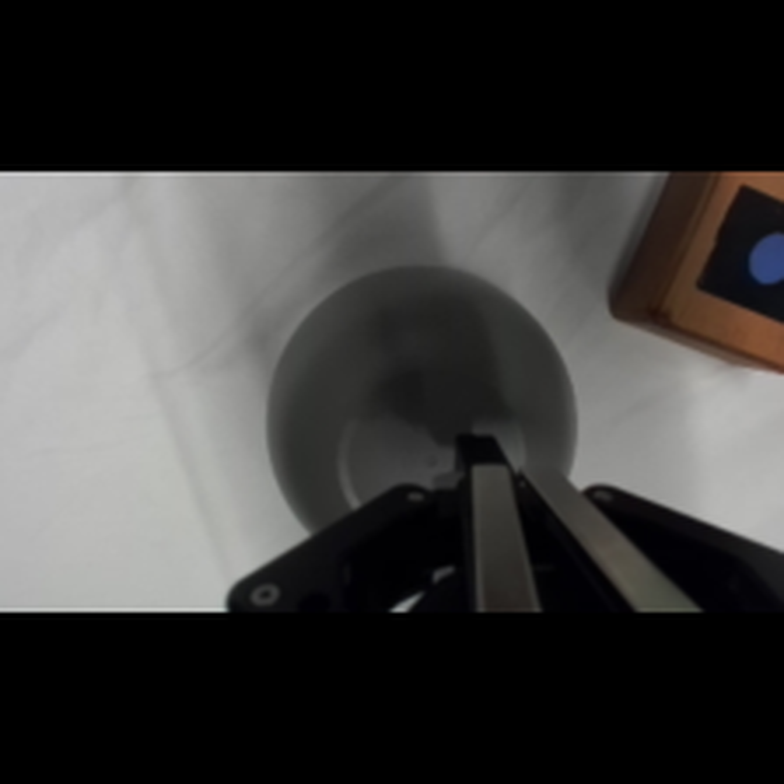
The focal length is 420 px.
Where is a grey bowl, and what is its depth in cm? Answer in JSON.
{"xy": [372, 393], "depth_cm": 18.5}
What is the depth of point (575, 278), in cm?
24.0
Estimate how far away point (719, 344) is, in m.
0.214
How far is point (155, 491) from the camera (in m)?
0.257
